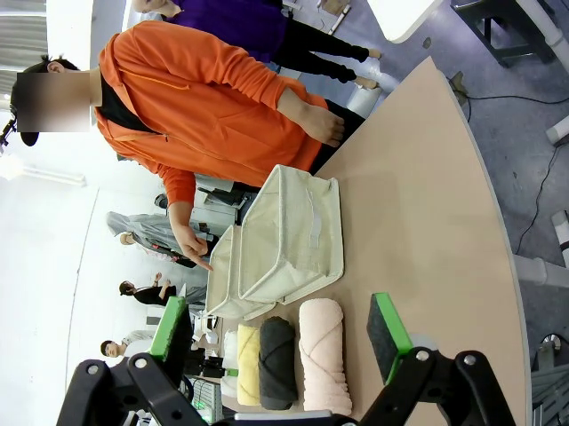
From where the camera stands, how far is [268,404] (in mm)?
609

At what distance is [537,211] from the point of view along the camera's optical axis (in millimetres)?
929

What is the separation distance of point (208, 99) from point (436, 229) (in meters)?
0.539

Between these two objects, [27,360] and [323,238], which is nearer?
[323,238]

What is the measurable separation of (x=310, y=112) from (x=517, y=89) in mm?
1086

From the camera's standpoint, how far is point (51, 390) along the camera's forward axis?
321.9 centimetres

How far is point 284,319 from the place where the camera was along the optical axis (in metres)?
0.709

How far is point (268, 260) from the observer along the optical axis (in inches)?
32.26

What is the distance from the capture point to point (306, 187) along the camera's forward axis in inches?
24.73

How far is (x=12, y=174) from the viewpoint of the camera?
3924 millimetres

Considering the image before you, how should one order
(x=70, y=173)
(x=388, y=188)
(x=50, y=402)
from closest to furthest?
1. (x=388, y=188)
2. (x=50, y=402)
3. (x=70, y=173)

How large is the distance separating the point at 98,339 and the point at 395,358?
5170 mm

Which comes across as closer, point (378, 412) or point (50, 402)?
point (378, 412)

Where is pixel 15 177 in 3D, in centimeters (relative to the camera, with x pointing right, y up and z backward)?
(-467.1, 71.5, -413.2)

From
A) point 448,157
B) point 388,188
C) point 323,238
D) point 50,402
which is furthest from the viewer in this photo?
point 50,402

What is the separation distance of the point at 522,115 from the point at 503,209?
1.334 feet

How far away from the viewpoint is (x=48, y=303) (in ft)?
12.478

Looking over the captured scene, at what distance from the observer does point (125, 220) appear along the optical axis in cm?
267.1

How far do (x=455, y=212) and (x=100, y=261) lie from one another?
5.468 m

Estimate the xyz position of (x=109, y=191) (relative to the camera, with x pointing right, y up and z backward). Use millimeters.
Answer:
(-3194, 509, -5253)

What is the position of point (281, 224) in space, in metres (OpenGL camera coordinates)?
(-0.007, -0.010, -0.557)

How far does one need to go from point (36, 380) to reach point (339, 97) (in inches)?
204.30

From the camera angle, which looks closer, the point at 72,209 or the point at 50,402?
the point at 50,402
